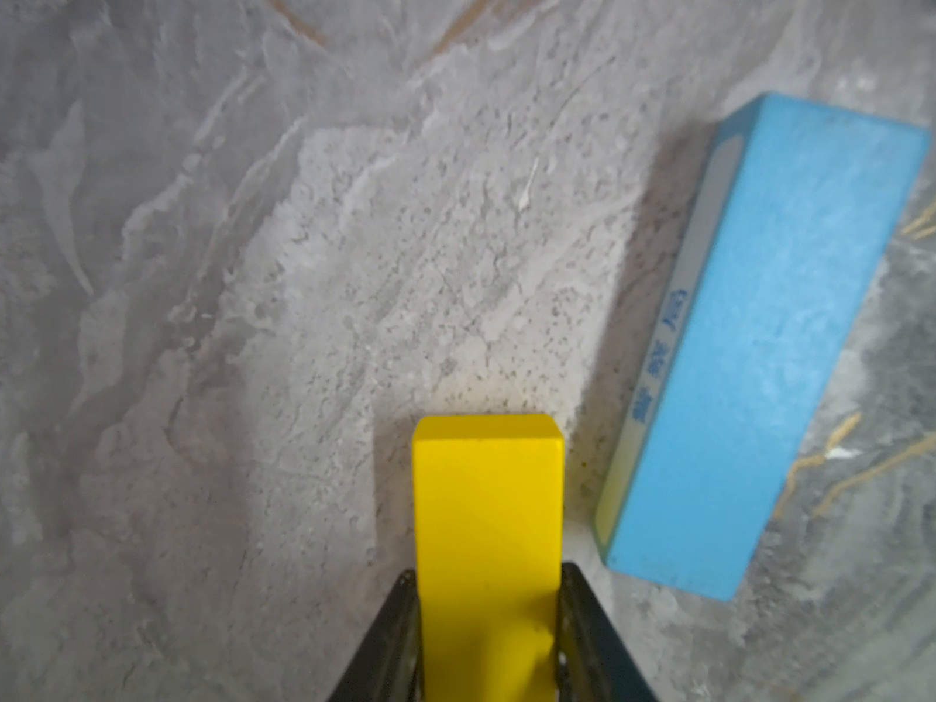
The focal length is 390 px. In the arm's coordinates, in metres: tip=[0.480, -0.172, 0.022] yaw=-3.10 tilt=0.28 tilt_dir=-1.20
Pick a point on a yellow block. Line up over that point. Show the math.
Yellow block: at (465, 583)
Where the gripper would land: (489, 581)
Gap right in the picture ≈ -0.004 m
Gap up in the picture ≈ 0.011 m
Picture right, in the arm's axes = (cos(yaw), sin(yaw)) = (cos(-3.10), sin(-3.10)) = (-0.999, -0.042)
Picture up, in the arm's axes = (-sin(yaw), cos(yaw)) = (0.042, -0.999)
Move = gap right * picture right + gap up * picture up = -0.004 * (-0.999, -0.042) + 0.011 * (0.042, -0.999) = (0.004, -0.011) m
New position = tip + move = (0.480, -0.172) + (0.004, -0.011) = (0.484, -0.183) m
Length of the move = sqrt(0.004^2 + (-0.011)^2) = 0.012 m
Already lined up (within 0.02 m)? 0.012 < 0.02, so yes
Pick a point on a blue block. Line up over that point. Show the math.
Blue block: at (812, 169)
Where the gripper would land: (489, 581)
Gap right in the picture ≈ 0.056 m
Gap up in the picture ≈ 0.084 m
Picture right, in the arm's axes = (cos(yaw), sin(yaw)) = (cos(-3.10), sin(-3.10)) = (-0.999, -0.042)
Picture up, in the arm's axes = (-sin(yaw), cos(yaw)) = (0.042, -0.999)
Move = gap right * picture right + gap up * picture up = 0.056 * (-0.999, -0.042) + 0.084 * (0.042, -0.999) = (-0.052, -0.086) m
New position = tip + move = (0.480, -0.172) + (-0.052, -0.086) = (0.428, -0.258) m
Length of the move = sqrt((-0.052)^2 + (-0.086)^2) = 0.100 m
Already lined up (within 0.02 m)? 0.100 >= 0.02, so no
